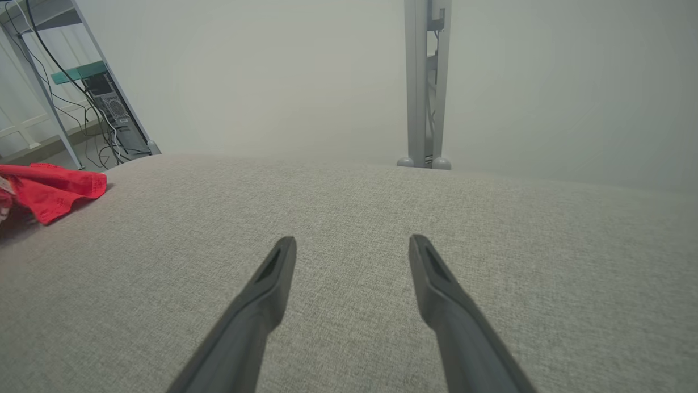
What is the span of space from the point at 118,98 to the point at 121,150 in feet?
1.125

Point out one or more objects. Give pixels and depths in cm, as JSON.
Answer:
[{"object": "garment", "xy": [49, 192], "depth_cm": 33.3}, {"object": "grey post", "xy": [420, 78], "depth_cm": 53.9}, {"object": "grey cushion", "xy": [349, 288], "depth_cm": 18.0}]

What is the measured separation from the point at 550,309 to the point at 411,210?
12.6cm

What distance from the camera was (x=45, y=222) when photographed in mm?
319

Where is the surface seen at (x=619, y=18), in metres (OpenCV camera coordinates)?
(0.367, -0.242, 0.377)

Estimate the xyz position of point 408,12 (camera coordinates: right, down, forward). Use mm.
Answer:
(99, -306, 488)

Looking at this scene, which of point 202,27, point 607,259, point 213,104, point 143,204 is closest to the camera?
point 607,259

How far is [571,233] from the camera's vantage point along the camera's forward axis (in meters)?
0.202

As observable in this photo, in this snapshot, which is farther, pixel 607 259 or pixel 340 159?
pixel 340 159

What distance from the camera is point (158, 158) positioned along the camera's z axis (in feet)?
1.677

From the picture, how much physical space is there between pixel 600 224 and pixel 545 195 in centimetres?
5.3

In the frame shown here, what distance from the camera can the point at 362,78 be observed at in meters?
0.579

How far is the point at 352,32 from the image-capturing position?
0.542 metres

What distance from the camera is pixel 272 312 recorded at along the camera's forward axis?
0.079 metres

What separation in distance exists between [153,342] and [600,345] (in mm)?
251

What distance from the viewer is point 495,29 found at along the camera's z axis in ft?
1.481

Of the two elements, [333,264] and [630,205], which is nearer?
[333,264]

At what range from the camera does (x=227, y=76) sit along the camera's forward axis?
2.377 feet
